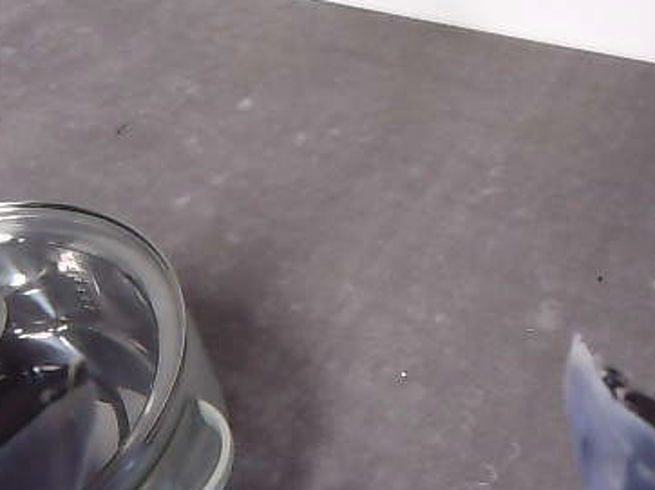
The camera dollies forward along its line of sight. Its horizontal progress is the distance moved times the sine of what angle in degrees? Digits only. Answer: 44
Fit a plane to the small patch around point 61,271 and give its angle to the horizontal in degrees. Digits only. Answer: 74
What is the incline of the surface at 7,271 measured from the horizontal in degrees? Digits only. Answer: 75
